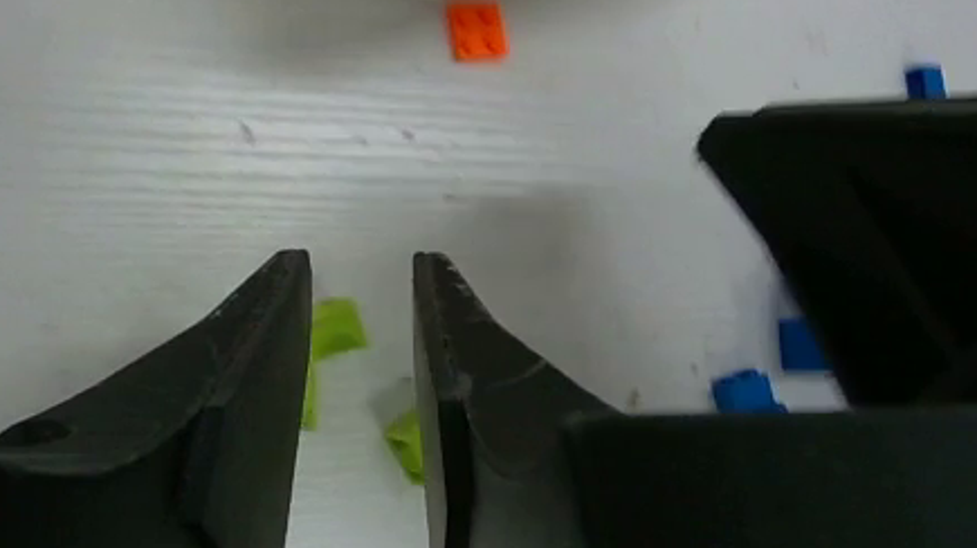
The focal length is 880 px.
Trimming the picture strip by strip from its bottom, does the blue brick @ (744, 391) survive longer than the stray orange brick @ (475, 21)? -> no
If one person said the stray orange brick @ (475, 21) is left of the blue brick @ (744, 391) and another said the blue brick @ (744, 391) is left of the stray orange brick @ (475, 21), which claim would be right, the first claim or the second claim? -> the first claim
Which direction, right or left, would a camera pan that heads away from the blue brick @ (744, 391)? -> left
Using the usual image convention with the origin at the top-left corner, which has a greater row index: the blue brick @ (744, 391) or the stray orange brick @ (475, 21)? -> the blue brick
